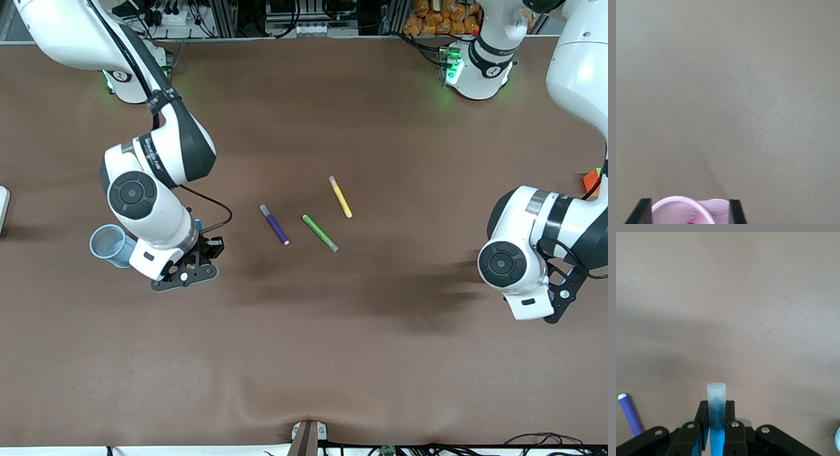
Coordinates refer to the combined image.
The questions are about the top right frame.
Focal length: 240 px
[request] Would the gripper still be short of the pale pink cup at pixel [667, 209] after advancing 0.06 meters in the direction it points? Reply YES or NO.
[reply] YES
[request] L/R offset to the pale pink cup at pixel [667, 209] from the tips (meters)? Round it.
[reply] 0.03 left
